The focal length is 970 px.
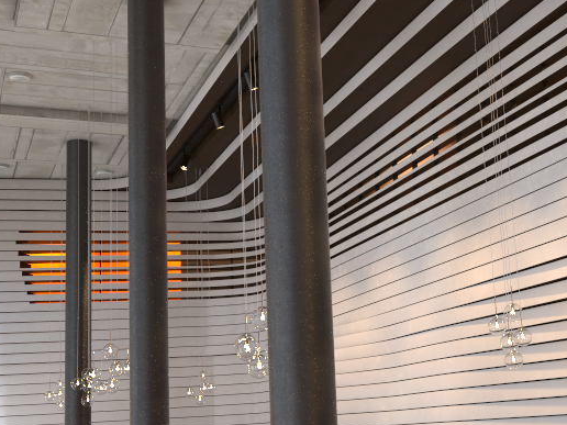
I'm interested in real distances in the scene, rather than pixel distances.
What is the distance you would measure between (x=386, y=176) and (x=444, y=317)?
8.49ft

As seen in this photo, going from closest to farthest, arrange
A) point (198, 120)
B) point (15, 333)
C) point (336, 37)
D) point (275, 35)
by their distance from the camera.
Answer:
point (275, 35), point (336, 37), point (198, 120), point (15, 333)

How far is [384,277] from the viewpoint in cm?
1258

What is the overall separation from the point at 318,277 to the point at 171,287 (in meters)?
12.7

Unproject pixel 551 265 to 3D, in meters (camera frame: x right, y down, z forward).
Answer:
(2.55, 0.50, 9.06)

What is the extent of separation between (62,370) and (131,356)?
334 inches

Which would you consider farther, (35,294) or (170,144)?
(35,294)

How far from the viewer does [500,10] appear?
31.2 feet

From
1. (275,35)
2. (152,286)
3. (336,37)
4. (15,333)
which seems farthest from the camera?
(15,333)

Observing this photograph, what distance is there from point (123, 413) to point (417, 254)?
7.94m

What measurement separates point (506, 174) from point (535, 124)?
0.70 metres

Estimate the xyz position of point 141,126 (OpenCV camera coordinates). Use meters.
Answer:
(-1.42, -0.86, 10.00)

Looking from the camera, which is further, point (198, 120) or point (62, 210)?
point (62, 210)

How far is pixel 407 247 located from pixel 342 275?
2114mm

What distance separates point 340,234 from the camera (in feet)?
46.3

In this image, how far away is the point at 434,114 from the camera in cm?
1162

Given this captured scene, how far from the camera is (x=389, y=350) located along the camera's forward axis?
40.3ft

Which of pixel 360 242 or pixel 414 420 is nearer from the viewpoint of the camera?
pixel 414 420

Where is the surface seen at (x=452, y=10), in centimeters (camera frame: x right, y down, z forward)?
(174, -208, 992)

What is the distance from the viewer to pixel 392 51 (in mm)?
11044

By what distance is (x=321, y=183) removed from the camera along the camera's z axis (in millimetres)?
5622

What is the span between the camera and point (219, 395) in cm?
1759

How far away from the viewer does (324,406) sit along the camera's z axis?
530cm
